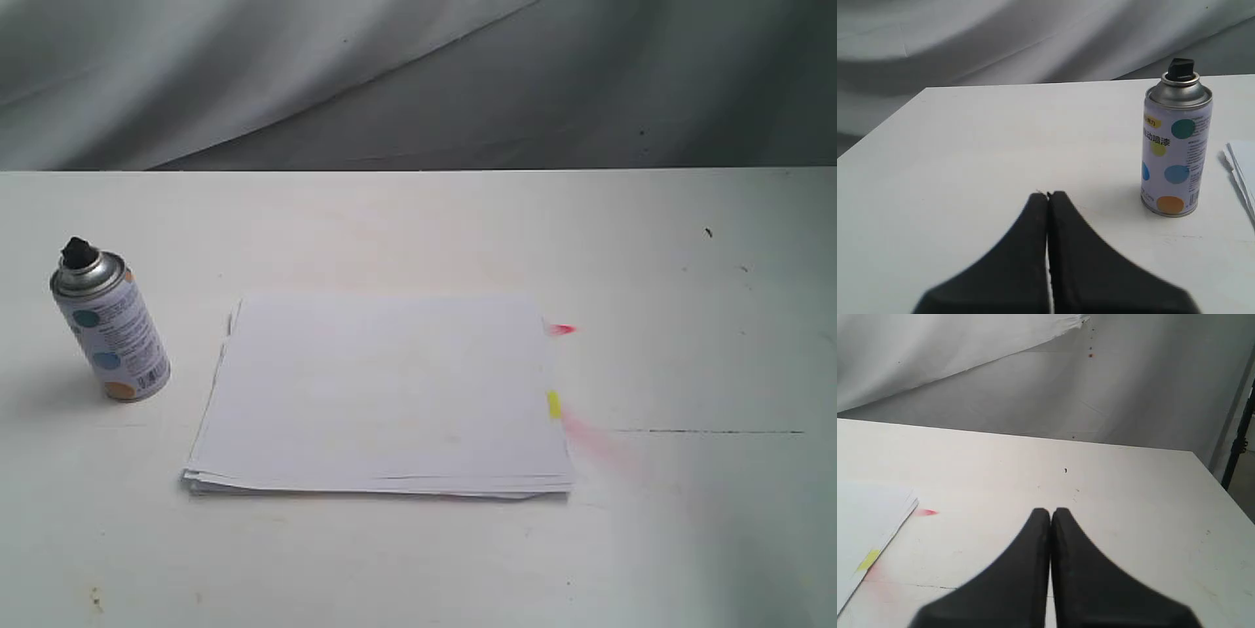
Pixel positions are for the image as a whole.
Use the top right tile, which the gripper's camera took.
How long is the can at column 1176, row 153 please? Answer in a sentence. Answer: Tip to tip, the can at column 1176, row 153 measures about 6.4 inches.
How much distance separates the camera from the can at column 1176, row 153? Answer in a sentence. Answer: The can at column 1176, row 153 lies at roughly 11.8 inches from the camera.
